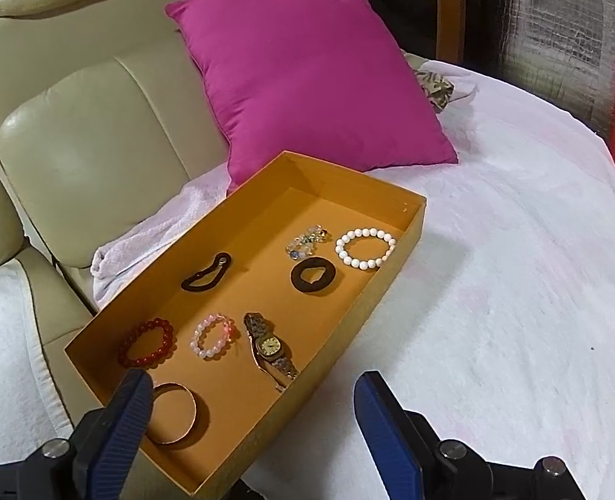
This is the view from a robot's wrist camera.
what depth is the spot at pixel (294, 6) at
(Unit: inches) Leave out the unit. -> 19.7
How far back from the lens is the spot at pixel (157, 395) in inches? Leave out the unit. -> 12.4
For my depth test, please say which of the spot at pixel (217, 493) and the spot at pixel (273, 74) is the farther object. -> spot at pixel (273, 74)
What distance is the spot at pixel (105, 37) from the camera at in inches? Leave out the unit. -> 19.6
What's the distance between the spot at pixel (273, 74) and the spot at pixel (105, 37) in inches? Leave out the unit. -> 12.5
